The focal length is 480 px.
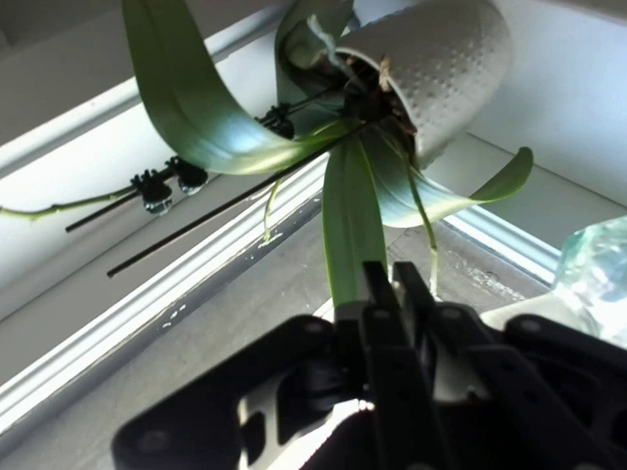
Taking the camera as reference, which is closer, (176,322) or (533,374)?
(533,374)

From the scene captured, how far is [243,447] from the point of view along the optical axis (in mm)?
90

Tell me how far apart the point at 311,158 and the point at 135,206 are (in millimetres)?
138

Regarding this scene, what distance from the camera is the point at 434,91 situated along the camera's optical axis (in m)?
0.236

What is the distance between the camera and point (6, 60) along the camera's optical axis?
0.291 m

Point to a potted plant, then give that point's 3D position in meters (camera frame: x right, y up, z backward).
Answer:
(437, 72), at (0.061, 0.080, -0.238)

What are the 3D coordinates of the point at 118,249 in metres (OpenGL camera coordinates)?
(-0.127, -0.010, -0.309)

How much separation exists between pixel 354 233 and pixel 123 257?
0.506 ft

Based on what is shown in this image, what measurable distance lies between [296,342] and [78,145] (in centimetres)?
21.5

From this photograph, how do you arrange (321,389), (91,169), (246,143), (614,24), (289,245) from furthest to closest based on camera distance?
(289,245) > (91,169) > (614,24) > (246,143) > (321,389)

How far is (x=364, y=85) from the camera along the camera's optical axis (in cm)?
24.9

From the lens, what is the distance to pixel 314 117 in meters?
0.255

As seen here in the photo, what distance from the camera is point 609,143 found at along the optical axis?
0.284 m

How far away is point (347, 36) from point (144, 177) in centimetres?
12.4

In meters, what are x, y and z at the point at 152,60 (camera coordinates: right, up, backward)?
(-0.062, 0.067, -0.182)

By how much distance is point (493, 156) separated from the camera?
1.092ft

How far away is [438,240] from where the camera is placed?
1.072 ft

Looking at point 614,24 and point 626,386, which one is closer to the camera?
point 626,386
